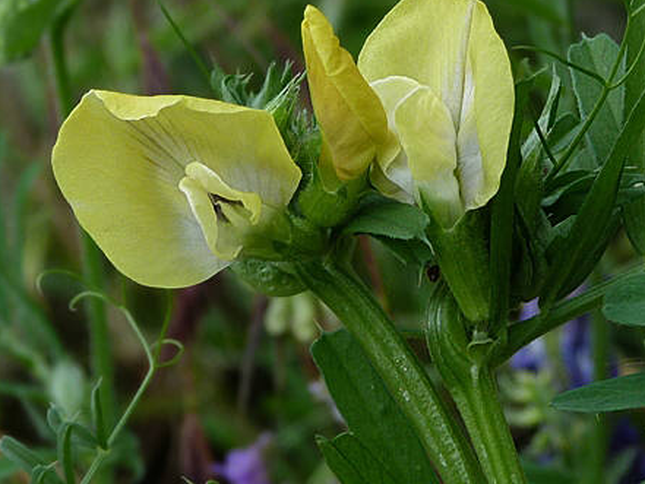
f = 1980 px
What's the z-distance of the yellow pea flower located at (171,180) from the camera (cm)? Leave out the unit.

18.0

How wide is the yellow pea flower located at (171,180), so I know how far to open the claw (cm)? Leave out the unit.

2.2

